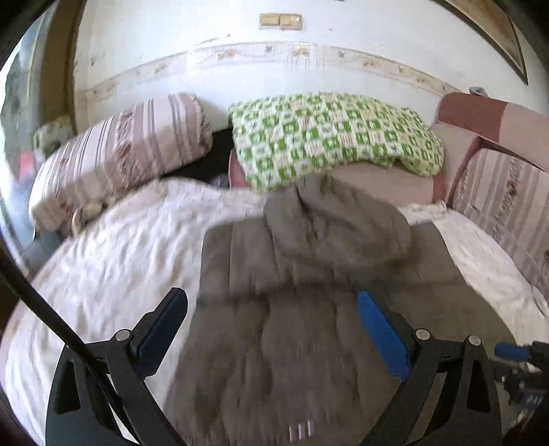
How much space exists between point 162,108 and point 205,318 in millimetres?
653

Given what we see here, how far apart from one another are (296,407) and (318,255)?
0.674 feet

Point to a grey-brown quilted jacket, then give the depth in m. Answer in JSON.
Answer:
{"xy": [302, 309], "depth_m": 0.271}

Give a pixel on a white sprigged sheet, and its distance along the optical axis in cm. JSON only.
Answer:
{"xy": [120, 261], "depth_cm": 36.9}

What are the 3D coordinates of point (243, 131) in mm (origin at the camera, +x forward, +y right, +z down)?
(546, -86, -275)

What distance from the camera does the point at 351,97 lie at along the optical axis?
0.539m

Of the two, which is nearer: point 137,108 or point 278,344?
point 278,344

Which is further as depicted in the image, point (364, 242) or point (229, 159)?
point (229, 159)

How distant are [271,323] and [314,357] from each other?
0.071m

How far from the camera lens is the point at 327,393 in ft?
0.544

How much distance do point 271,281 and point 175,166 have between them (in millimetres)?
510

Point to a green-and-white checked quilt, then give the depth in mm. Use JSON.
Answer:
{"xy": [333, 137], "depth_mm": 504}

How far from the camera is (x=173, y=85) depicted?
671 mm

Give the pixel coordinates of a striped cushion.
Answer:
(508, 192)

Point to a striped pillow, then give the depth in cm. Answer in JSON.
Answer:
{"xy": [120, 161], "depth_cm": 47.8}

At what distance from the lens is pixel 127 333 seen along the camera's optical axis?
6.1 cm

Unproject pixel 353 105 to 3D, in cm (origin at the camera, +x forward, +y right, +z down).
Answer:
(50.9, 23.4, -36.2)

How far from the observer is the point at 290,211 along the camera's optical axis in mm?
362

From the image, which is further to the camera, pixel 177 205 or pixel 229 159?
pixel 229 159

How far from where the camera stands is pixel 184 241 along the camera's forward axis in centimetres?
44.2

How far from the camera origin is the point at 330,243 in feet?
1.016

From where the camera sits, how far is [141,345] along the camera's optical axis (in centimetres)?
5.9
